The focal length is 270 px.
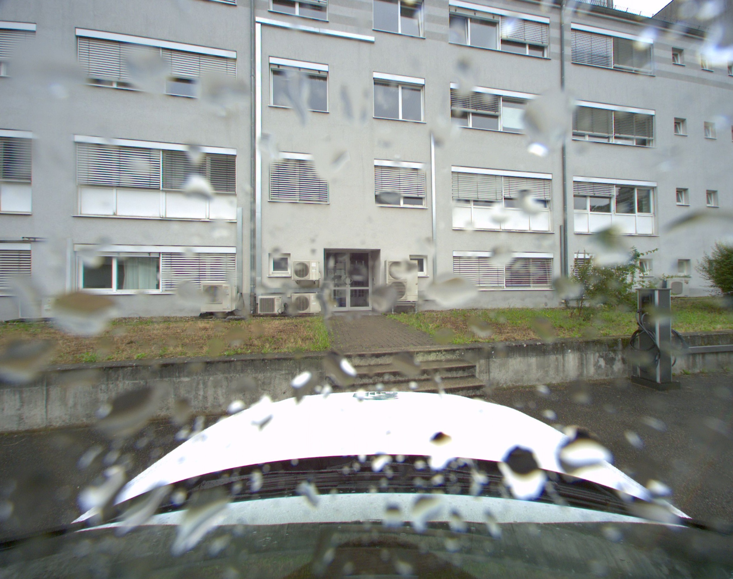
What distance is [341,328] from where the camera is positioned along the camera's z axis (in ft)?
18.6

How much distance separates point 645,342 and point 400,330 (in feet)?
12.6

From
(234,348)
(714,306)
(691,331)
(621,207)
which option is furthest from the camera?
(621,207)

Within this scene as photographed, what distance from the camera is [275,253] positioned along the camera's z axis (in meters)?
8.81

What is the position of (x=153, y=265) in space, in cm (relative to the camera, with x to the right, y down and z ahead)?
(-675, -67, 848)

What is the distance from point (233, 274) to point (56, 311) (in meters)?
4.39

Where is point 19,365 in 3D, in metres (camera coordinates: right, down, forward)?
(-4.08, 0.89, 3.18)

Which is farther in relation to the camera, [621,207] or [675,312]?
[621,207]

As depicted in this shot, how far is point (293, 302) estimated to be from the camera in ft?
28.8

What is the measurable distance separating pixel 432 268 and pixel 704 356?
643cm

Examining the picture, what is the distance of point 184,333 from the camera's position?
528 cm

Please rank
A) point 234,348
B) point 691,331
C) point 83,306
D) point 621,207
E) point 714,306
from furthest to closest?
point 621,207
point 714,306
point 83,306
point 691,331
point 234,348

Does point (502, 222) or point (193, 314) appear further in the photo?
point (502, 222)

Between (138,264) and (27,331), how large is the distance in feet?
10.1

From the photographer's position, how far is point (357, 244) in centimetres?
924

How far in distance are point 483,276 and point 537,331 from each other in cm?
549

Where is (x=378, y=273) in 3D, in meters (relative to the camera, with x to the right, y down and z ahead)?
(0.25, -0.51, 9.70)

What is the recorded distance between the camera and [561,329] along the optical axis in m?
5.26

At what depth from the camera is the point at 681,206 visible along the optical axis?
11935 millimetres

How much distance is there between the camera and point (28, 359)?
11.4 ft

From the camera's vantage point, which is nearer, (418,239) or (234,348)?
(234,348)

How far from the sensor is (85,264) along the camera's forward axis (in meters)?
8.05

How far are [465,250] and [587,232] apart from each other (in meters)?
5.35
